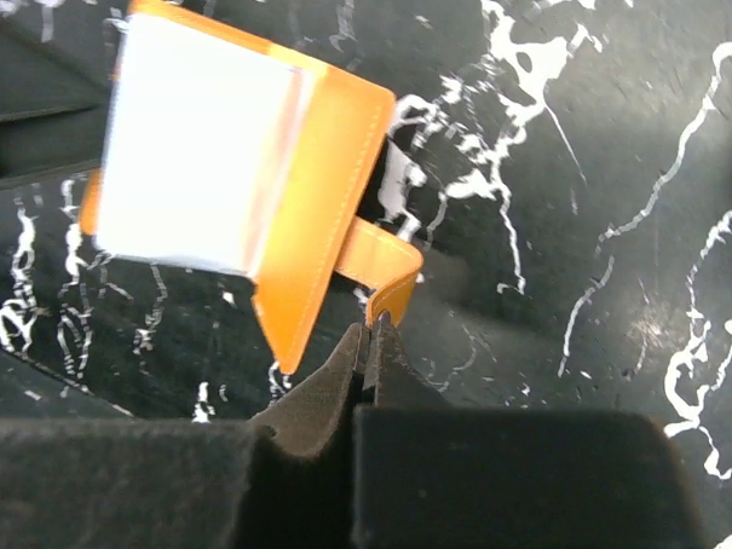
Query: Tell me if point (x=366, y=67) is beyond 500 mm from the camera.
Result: no
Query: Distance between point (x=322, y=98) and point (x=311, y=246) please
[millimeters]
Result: The Euclidean distance from point (x=322, y=98) to point (x=311, y=246) measures 57 mm.
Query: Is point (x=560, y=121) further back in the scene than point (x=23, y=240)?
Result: no
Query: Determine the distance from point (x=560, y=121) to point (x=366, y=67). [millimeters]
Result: A string stretched from point (x=560, y=121) to point (x=366, y=67) would measure 80 mm.
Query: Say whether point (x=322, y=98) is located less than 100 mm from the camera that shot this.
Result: no
